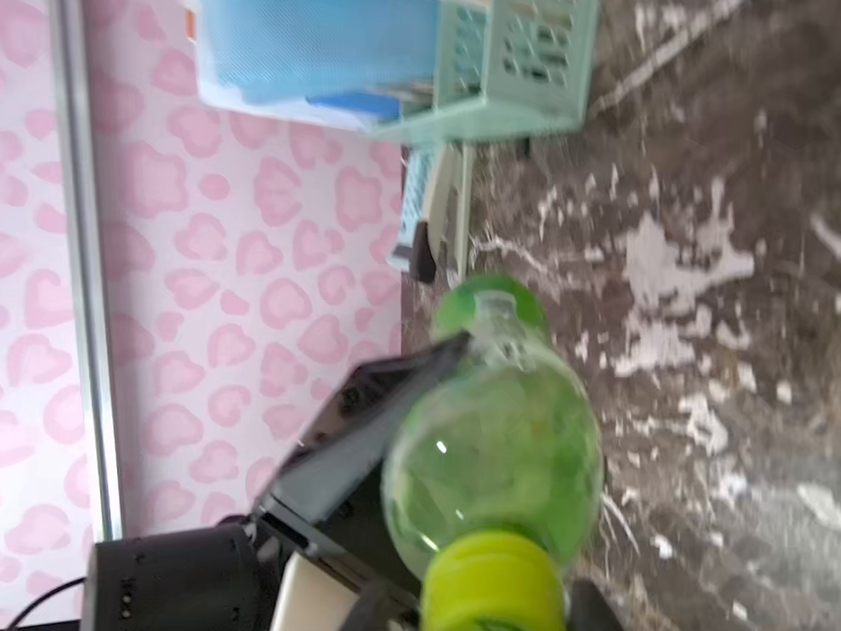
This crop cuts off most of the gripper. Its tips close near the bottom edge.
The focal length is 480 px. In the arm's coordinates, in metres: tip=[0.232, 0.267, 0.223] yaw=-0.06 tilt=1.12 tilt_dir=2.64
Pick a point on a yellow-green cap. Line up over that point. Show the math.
Yellow-green cap: pixel (492, 630)
Spot straight below the gripper: (477, 610)
Offset right in the image ≈ 0.010 m
Offset up in the image ≈ 0.003 m
Image right, in the arm's axes = (cos(yaw), sin(yaw)) = (cos(-0.06), sin(-0.06)) = (0.998, -0.060)
Image up, in the arm's axes = (-sin(yaw), cos(yaw)) = (0.060, 0.998)
Move = offset right × image right + offset up × image up = 0.010 × (0.998, -0.060) + 0.003 × (0.060, 0.998) = (0.010, 0.002) m
Target = tip + move = (0.232, 0.267) + (0.010, 0.002) = (0.242, 0.269) m
Length of the move = √(0.010² + 0.002²) = 0.010 m
Lined up already (within 0.02 m)? 0.010 < 0.02, so yes
